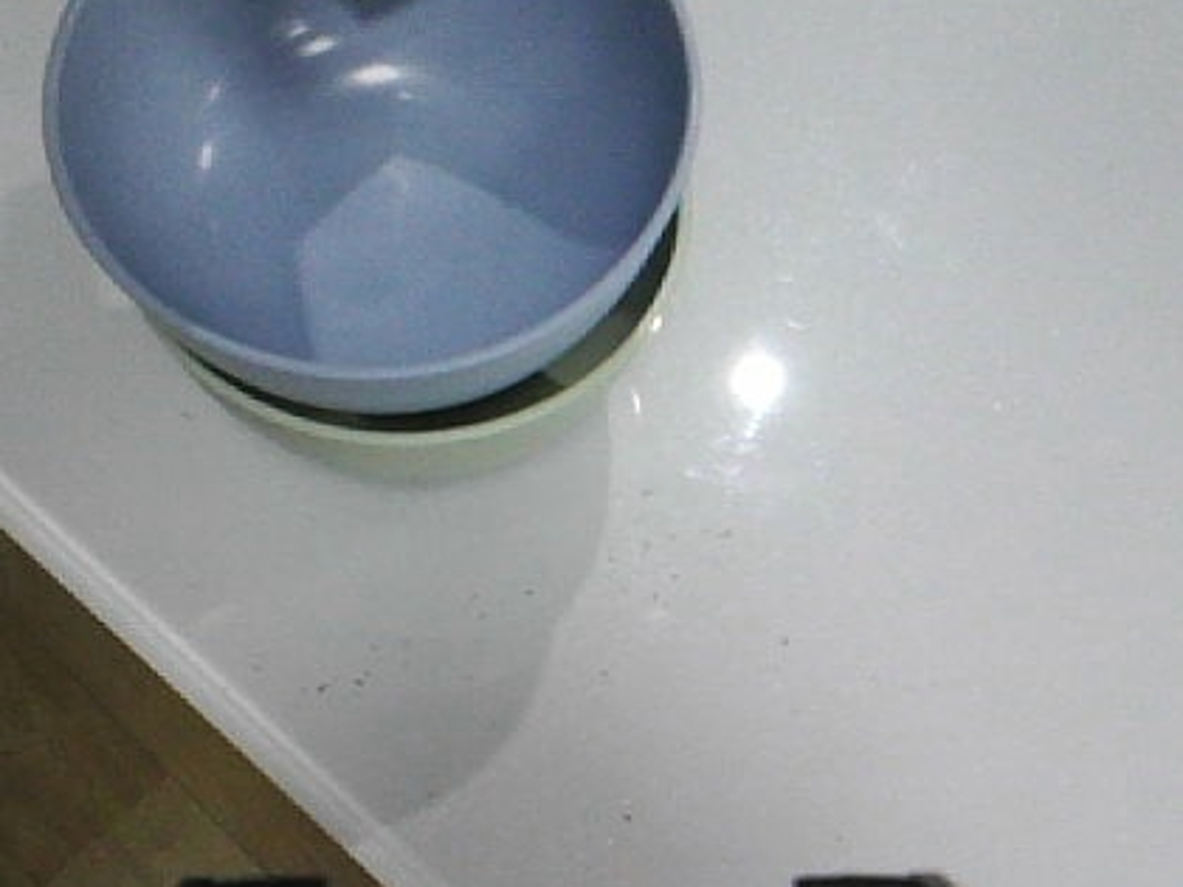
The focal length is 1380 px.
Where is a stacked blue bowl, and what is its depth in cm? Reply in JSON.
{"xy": [376, 164], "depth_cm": 36.9}
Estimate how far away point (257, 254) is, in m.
0.358
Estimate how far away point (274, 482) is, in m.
0.362
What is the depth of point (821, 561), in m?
0.360
